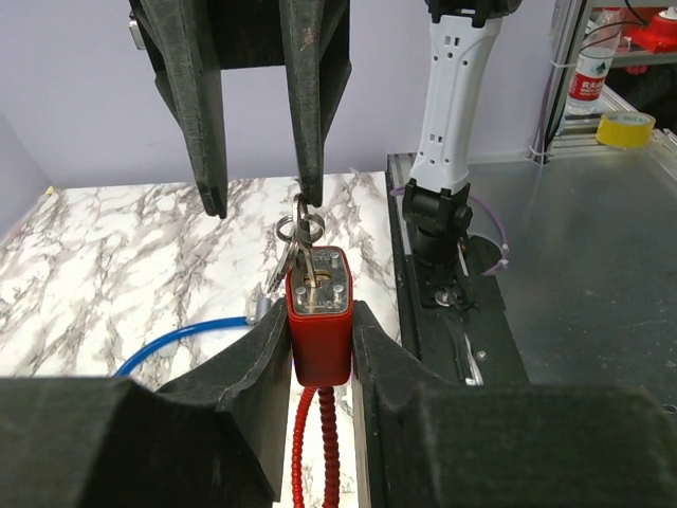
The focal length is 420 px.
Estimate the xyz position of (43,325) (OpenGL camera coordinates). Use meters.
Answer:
(-0.443, -0.099, -0.610)

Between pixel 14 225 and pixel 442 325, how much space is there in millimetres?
833

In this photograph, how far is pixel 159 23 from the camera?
0.332 feet

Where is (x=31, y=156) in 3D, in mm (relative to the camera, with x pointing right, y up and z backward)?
(-652, 216, -861)

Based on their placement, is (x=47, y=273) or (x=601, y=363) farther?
(x=47, y=273)

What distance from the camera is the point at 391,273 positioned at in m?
0.637

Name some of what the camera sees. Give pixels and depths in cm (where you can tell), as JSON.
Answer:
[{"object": "small silver key", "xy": [305, 254], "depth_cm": 12.1}, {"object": "red coiled cable", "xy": [330, 450]}, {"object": "white marble table", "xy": [106, 265], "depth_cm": 69.9}]

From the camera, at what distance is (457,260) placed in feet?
2.084

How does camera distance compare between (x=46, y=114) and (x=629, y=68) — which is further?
(x=629, y=68)

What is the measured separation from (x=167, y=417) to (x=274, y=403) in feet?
0.202

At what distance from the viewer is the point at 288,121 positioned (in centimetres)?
80.8

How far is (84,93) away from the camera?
0.774 m

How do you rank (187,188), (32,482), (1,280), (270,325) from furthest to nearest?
(187,188), (1,280), (270,325), (32,482)

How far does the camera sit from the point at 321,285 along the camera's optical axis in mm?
119

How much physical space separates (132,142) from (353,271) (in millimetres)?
554

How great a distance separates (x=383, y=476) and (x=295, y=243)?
7.2 cm

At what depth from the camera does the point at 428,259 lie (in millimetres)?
618

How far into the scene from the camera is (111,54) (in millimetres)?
726
